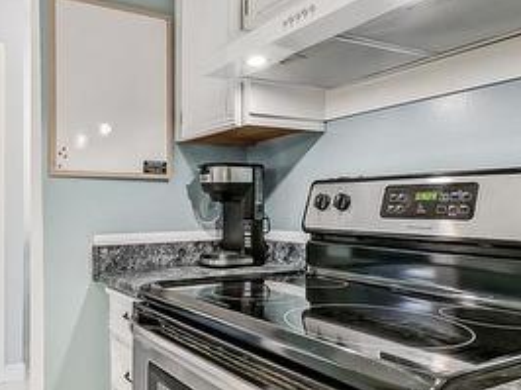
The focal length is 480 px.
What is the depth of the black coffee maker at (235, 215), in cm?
177.2
